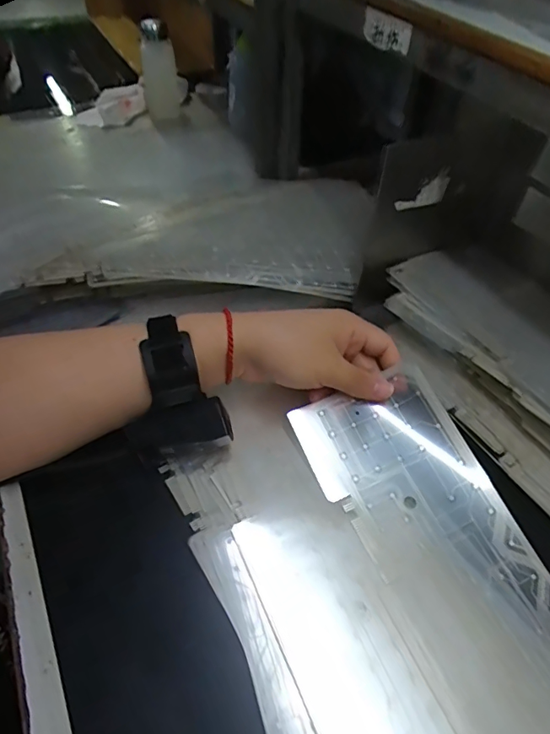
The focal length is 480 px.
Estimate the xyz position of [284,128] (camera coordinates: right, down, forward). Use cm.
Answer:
(1.2, -29.0, 57.9)

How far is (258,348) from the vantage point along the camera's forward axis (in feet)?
1.213

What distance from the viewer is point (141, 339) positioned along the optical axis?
0.345 m

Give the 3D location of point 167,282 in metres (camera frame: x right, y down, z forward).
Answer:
(-0.100, -0.079, 0.443)

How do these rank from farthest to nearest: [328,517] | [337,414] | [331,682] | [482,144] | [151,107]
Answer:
[151,107] > [482,144] > [337,414] > [328,517] > [331,682]

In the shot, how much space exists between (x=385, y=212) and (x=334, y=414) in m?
0.185

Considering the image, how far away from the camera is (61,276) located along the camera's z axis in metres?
0.413

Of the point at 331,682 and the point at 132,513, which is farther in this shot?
the point at 132,513

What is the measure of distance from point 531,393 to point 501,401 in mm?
30

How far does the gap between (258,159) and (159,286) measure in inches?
12.68

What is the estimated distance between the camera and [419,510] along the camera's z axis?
0.339 meters

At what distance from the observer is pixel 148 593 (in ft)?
1.018

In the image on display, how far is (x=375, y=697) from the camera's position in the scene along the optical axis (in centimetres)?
26.5

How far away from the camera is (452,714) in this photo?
0.866 feet

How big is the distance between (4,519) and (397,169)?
40.0 centimetres

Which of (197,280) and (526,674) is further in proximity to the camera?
(197,280)

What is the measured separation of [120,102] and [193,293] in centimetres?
50.8

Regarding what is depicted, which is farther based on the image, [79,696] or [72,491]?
[72,491]

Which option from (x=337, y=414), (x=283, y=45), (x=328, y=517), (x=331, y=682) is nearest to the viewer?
(x=331, y=682)

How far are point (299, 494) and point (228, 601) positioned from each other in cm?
8.5

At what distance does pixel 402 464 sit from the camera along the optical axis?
14.04 inches

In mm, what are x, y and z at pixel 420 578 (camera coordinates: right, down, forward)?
(95, 138, 311)

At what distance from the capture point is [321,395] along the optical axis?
38.4 centimetres
